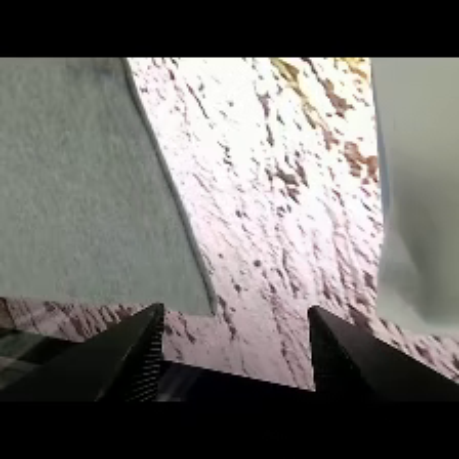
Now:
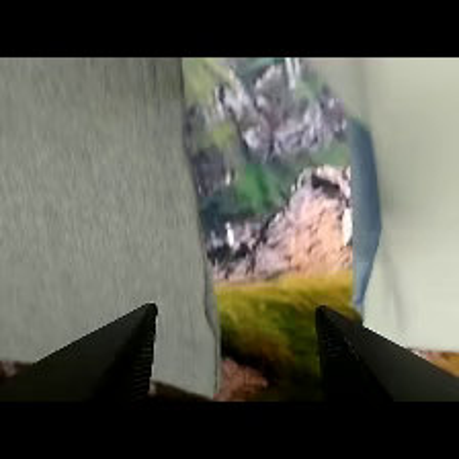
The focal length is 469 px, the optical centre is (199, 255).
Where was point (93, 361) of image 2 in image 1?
on the gripper
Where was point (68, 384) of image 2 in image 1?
on the gripper
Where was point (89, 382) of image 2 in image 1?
on the gripper
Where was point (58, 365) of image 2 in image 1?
on the gripper
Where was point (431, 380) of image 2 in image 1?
on the gripper
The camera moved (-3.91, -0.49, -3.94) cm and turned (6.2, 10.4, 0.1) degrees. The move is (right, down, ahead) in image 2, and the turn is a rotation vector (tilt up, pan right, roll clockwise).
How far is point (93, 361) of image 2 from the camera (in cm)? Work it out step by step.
Match in image 1: it moves with the camera, so can't triangulate
Depth ≈ 12.5 cm
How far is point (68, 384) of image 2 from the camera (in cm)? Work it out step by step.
Match in image 1: it moves with the camera, so can't triangulate
Depth ≈ 11.2 cm
